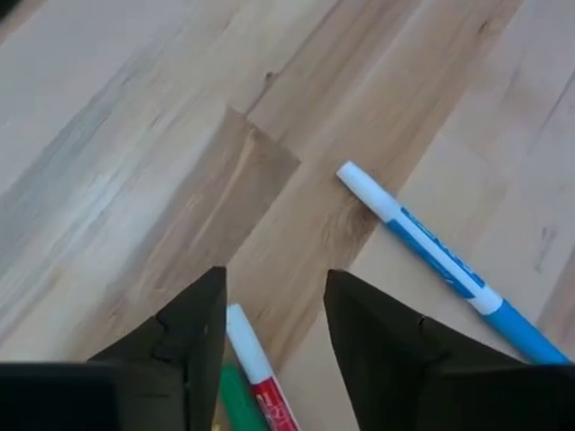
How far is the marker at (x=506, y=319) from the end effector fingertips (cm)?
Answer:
11.8
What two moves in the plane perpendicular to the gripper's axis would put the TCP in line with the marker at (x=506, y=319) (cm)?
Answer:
10.2 right, 4.1 down
